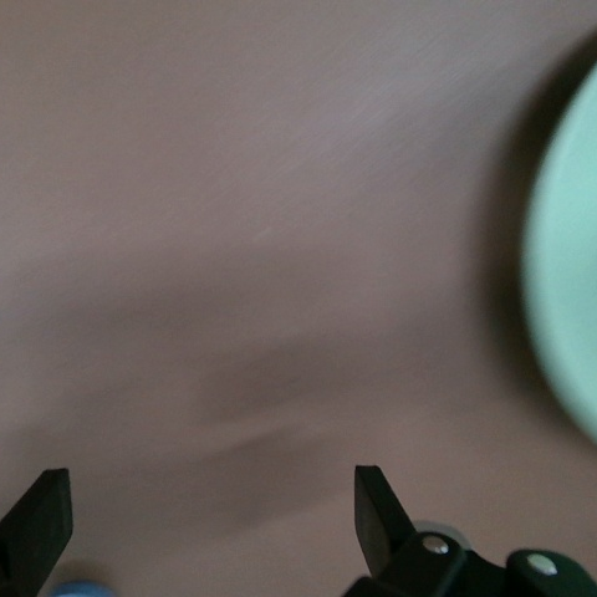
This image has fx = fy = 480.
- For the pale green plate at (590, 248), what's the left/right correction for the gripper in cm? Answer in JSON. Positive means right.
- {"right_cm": 14.7}
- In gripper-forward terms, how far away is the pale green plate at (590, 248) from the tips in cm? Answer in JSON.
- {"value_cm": 3.1}
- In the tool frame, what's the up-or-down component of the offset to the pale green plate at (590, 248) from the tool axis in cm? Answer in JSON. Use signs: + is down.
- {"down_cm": -7.7}
